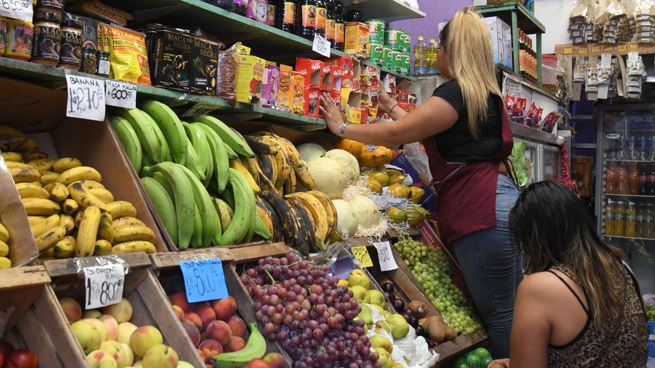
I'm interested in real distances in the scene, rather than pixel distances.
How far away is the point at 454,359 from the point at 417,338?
538 mm

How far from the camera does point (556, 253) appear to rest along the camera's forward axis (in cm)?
217

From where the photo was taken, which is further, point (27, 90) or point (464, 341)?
point (464, 341)

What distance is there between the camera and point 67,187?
90.4 inches

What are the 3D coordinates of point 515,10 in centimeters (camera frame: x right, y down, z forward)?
(169, -156, 559)

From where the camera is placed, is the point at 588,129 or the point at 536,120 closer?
the point at 536,120

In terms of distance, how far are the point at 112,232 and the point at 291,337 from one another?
742 millimetres

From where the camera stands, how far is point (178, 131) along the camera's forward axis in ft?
8.82

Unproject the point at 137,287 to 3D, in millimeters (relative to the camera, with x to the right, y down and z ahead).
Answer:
(-635, 346, 2080)

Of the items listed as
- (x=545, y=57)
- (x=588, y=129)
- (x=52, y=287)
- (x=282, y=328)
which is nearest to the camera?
(x=52, y=287)

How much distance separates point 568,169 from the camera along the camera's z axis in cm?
723

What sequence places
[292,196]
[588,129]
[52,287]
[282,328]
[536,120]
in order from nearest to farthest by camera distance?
[52,287] < [282,328] < [292,196] < [536,120] < [588,129]

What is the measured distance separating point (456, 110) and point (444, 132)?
0.17 metres

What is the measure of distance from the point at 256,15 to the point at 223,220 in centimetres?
124

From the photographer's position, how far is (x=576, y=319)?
6.70 ft

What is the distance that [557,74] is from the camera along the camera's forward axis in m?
7.28

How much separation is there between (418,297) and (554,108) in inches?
153

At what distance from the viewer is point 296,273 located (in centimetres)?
251

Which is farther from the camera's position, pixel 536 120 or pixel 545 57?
pixel 545 57

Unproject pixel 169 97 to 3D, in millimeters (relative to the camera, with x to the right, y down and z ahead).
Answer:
(-710, -389, 2791)

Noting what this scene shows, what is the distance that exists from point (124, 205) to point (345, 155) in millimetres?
1745

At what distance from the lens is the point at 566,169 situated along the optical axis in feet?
23.5

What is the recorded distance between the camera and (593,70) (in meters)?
7.84
